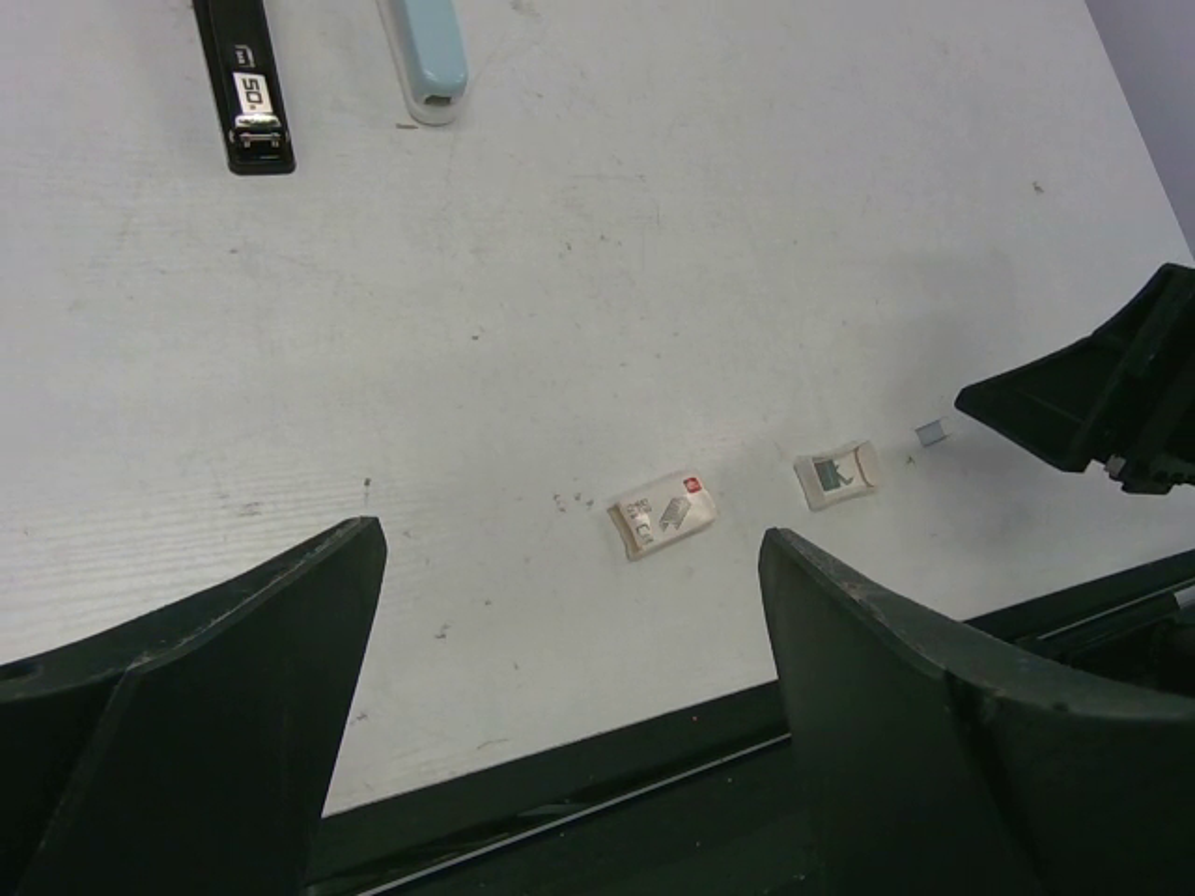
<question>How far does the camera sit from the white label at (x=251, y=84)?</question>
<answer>34.8cm</answer>
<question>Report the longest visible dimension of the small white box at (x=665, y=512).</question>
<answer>5.4cm</answer>
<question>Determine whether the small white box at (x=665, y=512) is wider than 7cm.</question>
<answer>No</answer>
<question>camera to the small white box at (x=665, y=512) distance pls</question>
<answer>38.7cm</answer>
